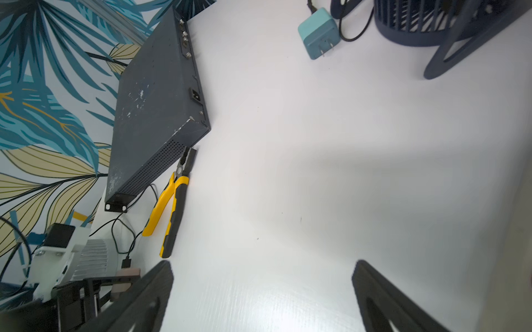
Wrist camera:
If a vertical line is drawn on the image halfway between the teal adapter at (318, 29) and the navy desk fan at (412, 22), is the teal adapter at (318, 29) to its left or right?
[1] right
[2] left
[2] left

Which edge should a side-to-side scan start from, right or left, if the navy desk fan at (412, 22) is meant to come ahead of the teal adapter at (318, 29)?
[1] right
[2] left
[1] right

